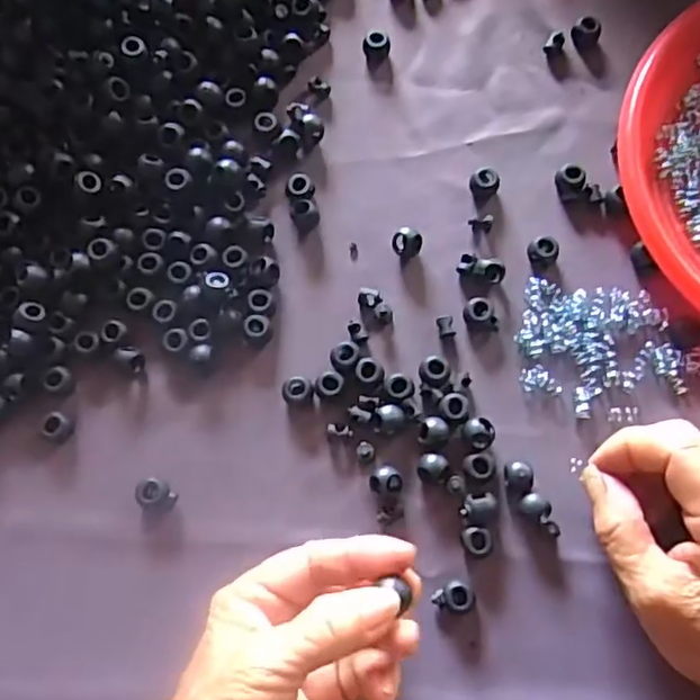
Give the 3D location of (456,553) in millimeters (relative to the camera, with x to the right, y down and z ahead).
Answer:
(50, 96, 321)

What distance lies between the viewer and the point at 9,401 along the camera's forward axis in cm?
33.6

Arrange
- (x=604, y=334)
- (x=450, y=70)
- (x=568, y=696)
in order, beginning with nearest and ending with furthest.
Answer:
1. (x=568, y=696)
2. (x=604, y=334)
3. (x=450, y=70)

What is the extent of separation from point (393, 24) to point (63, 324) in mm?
247

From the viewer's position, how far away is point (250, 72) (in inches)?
14.54

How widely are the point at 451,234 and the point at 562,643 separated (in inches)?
8.09

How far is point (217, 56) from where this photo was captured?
37.0 cm

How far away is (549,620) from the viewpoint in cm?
31.4

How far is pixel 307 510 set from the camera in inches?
12.77

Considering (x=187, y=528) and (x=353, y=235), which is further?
(x=353, y=235)

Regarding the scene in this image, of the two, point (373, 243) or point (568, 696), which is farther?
point (373, 243)

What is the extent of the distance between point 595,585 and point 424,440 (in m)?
0.102

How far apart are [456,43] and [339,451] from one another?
23.9 centimetres

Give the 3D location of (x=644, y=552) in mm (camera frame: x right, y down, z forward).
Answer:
(120, 82, 276)

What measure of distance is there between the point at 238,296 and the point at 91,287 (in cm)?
7.4

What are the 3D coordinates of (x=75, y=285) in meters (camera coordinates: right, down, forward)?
(-0.138, -0.033, 0.342)

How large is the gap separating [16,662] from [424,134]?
1.092ft

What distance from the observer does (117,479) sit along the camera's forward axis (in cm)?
33.1

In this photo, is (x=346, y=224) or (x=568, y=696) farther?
(x=346, y=224)

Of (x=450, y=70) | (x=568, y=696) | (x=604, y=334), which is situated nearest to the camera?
(x=568, y=696)

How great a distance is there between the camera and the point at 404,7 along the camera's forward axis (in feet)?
1.286

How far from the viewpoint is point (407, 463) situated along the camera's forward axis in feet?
1.084

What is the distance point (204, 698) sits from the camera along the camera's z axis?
242 mm
